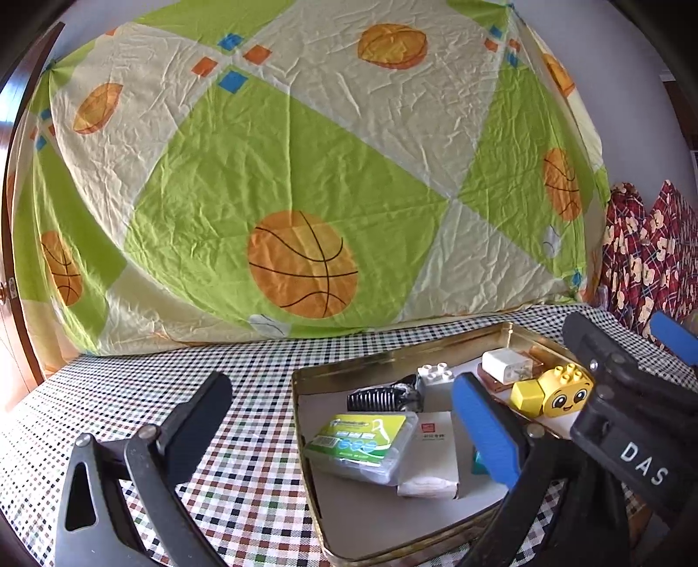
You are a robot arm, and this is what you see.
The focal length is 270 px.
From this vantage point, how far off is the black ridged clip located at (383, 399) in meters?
0.215 meters
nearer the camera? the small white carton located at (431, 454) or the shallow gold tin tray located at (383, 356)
the small white carton
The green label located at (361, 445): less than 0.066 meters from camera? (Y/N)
N
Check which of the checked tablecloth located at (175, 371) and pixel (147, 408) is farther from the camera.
the checked tablecloth located at (175, 371)
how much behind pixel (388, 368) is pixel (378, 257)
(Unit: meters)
0.111 meters
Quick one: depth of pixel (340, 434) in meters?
0.180 meters
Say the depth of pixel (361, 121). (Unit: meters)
0.332 meters
